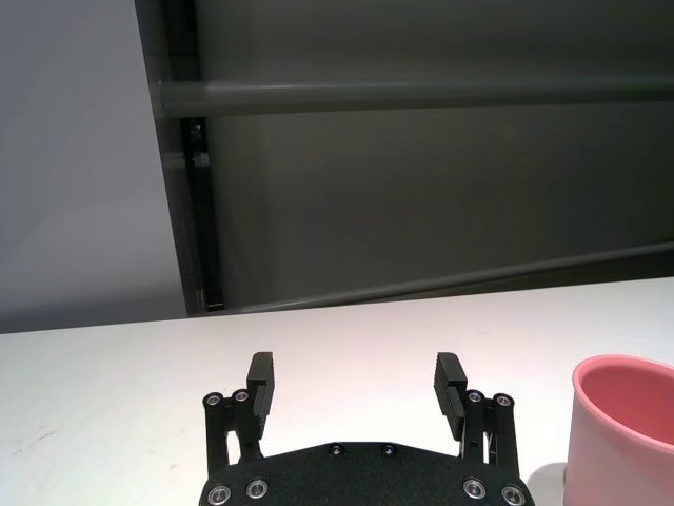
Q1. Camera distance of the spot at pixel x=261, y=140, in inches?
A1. 31.6 inches

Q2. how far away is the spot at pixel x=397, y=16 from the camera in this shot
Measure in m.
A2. 0.799 metres

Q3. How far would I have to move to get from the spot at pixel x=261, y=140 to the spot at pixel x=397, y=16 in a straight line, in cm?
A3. 35.9 centimetres

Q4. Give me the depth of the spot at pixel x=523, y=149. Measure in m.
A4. 0.970 metres

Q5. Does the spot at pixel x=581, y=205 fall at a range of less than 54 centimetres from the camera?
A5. no

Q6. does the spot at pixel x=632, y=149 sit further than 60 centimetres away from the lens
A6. yes

